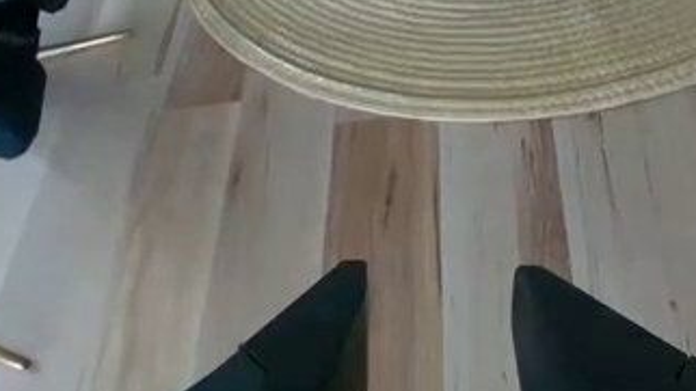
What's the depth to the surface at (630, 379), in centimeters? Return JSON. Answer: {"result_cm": 6.9}
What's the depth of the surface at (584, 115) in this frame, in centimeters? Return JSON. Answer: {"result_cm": 26.6}
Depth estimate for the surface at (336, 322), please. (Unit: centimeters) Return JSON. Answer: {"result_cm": 8.2}
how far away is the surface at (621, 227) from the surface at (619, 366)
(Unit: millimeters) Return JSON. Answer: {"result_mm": 178}
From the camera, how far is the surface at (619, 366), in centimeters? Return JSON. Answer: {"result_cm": 7.2}
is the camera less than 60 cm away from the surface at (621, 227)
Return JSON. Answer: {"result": true}
